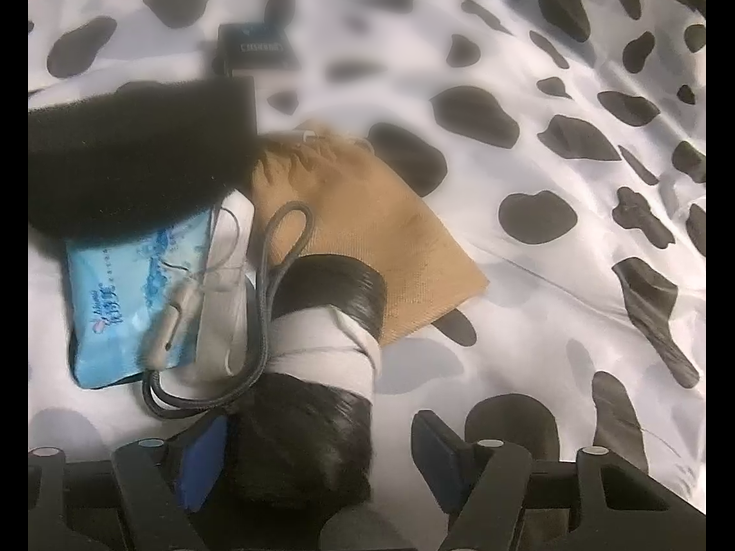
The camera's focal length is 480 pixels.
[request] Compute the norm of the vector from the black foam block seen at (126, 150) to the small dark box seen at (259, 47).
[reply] 18 centimeters
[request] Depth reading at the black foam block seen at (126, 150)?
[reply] 16 centimeters
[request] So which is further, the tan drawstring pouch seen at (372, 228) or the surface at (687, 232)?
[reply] the surface at (687, 232)
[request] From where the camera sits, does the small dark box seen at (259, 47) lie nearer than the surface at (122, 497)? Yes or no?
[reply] no
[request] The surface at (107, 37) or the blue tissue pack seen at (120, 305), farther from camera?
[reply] the surface at (107, 37)
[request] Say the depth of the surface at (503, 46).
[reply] 40 centimeters
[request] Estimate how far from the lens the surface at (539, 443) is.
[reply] 19 centimeters
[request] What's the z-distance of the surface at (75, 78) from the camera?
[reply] 27 centimeters
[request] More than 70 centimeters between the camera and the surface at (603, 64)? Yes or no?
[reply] no
